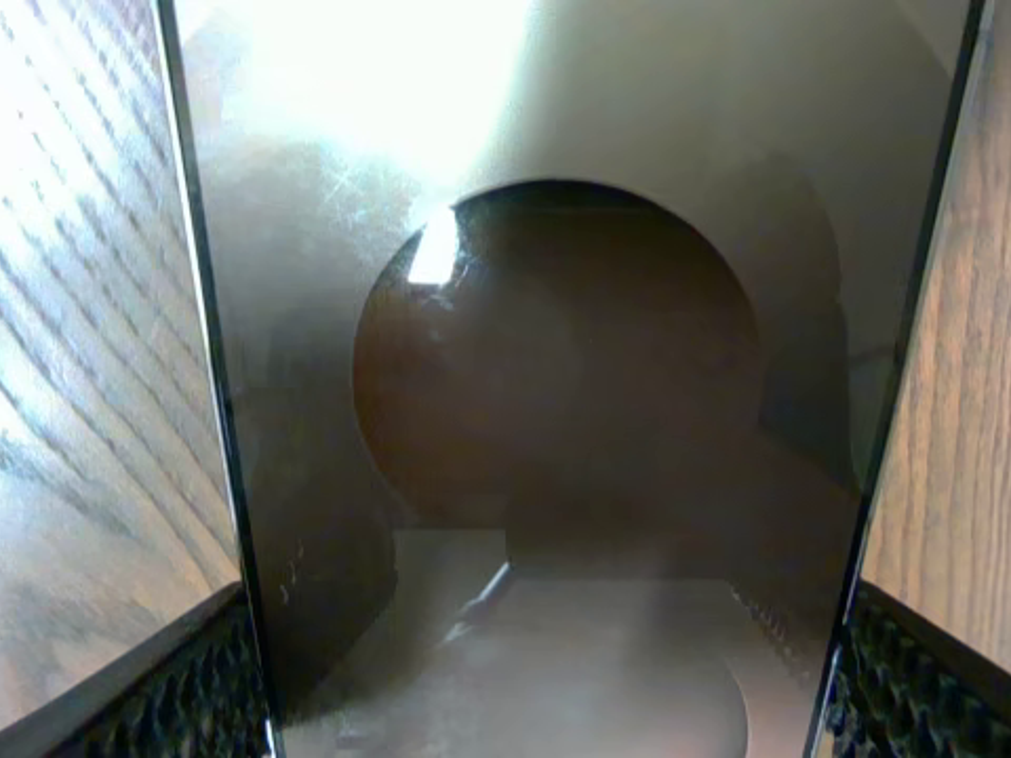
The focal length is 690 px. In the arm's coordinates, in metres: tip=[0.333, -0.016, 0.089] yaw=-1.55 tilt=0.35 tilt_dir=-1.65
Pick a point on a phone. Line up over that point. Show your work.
Phone: at (563, 209)
Spot straight below the gripper: (555, 622)
Error right in the image ≈ 0.004 m
Error up in the image ≈ 0.055 m
Image right, in the arm's axes = (cos(yaw), sin(yaw)) = (cos(-1.55), sin(-1.55)) = (0.021, -1.000)
Image up, in the arm's axes = (-sin(yaw), cos(yaw)) = (1.000, 0.021)
Move = error right × image right + error up × image up = 0.004 × (0.021, -1.000) + 0.055 × (1.000, 0.021) = (0.055, -0.003) m
New position = tip + move = (0.333, -0.016) + (0.055, -0.003) = (0.388, -0.019) m
Length of the move = √(0.055² + (-0.003)²) = 0.055 m
Lined up to begin with (within 0.02 m)? 0.055 ≥ 0.02, so no
